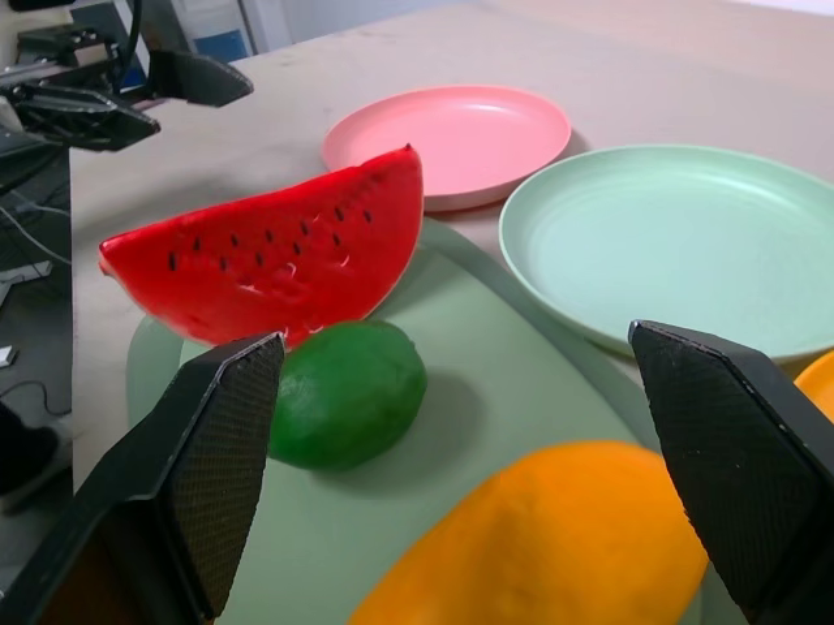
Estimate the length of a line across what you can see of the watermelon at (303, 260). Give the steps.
Real size ≈ 13.6 cm
Opposite edges: (144, 309), (420, 225)
Size in pixels = √((420 − 144)² + (309 − 225)²) = 288 px
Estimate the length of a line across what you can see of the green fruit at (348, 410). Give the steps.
Real size ≈ 5.8 cm
Opposite edges: (337, 469), (365, 321)
Size in pixels = √((365 − 337)² + (469 − 321)²) = 151 px
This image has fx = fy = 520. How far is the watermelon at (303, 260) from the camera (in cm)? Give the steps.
Distance = focal length × real size ÷ size in pixels = 520 × 13.6 ÷ 288 = 24.6 cm
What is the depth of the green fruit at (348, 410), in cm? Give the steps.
Distance = focal length × real size ÷ size in pixels = 520 × 5.8 ÷ 151 = 20.0 cm
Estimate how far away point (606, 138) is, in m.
0.40
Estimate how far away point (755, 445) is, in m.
0.07
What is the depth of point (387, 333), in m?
0.20
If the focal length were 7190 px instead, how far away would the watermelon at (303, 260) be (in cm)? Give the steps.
Distance = focal length × real size ÷ size in pixels = 7190 × 13.6 ÷ 288 = 339.5 cm
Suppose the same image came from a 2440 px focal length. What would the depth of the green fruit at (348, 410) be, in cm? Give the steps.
Distance = focal length × real size ÷ size in pixels = 2440 × 5.8 ÷ 151 = 93.7 cm
